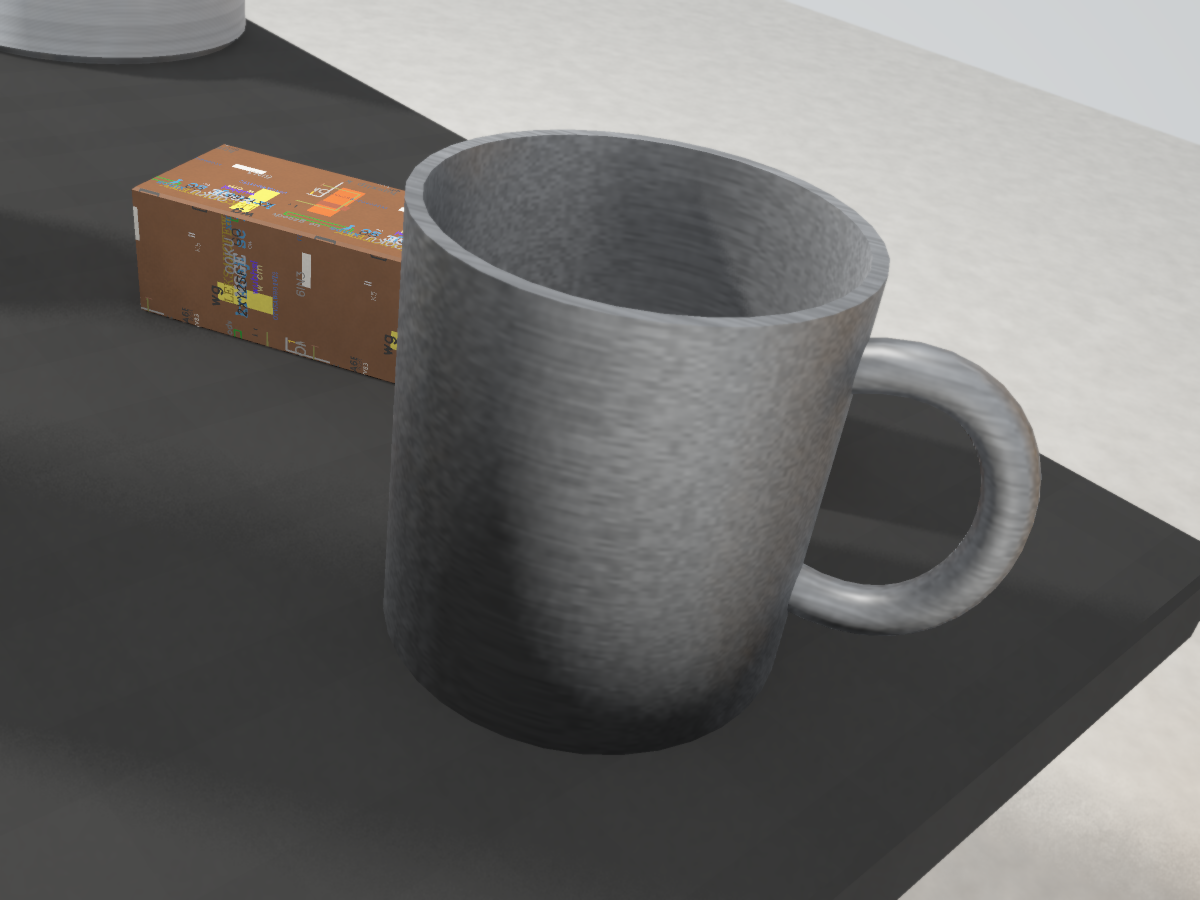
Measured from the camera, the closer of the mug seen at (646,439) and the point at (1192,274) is the mug seen at (646,439).
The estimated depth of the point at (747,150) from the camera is 11.2 feet.
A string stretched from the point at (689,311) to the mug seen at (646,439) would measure 0.3 feet.
